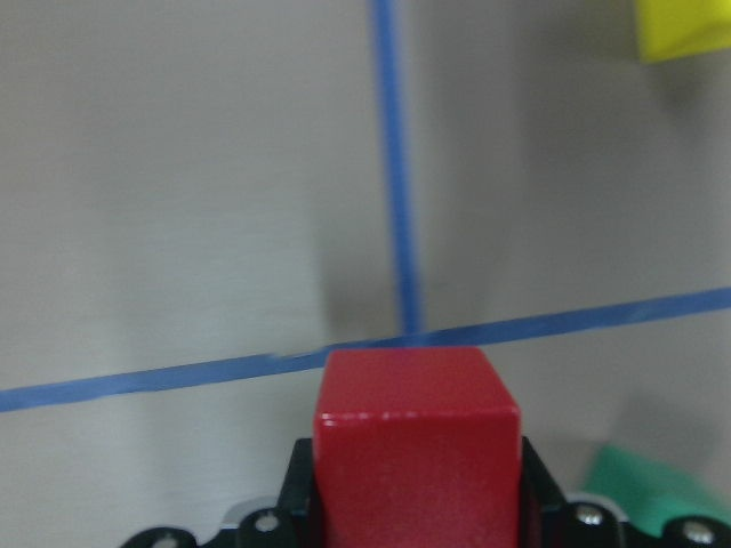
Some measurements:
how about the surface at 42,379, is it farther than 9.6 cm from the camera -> Yes
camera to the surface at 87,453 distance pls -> 24.3 cm
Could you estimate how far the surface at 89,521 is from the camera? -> 24.8 cm
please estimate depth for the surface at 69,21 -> 22.0 cm
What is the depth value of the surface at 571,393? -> 24.8 cm
